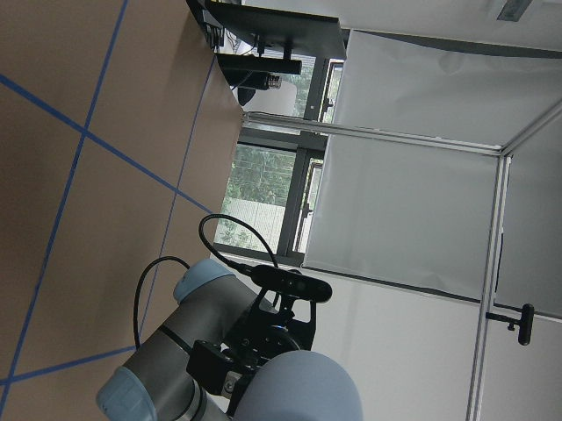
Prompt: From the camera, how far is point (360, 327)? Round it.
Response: That's 8 ft.

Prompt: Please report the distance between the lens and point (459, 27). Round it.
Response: Close to 9 ft.

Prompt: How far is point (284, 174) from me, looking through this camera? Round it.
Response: Its depth is about 10 ft.

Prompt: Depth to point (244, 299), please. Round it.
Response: The camera is 2 ft from point (244, 299).

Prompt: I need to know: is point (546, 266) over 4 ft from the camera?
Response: yes

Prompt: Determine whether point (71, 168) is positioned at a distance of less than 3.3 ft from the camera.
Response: yes

